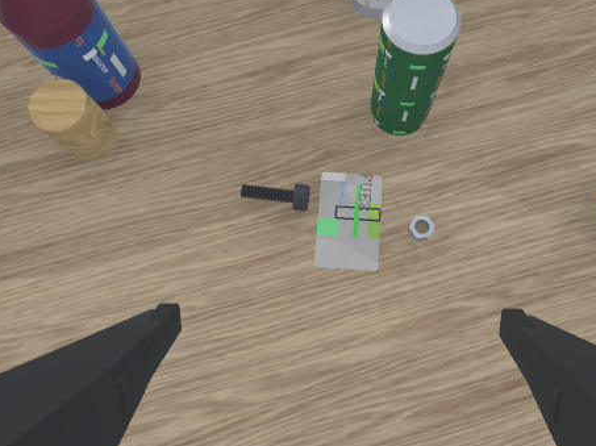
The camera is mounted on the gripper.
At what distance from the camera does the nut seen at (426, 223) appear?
42.4 cm
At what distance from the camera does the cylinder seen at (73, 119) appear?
41.1 cm
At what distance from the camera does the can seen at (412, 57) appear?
33.4 cm
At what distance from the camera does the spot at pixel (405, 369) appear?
40.1 cm
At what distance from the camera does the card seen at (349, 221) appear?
43.6 cm
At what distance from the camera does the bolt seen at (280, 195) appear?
43.1 cm
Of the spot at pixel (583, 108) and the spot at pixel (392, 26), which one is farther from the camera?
the spot at pixel (583, 108)
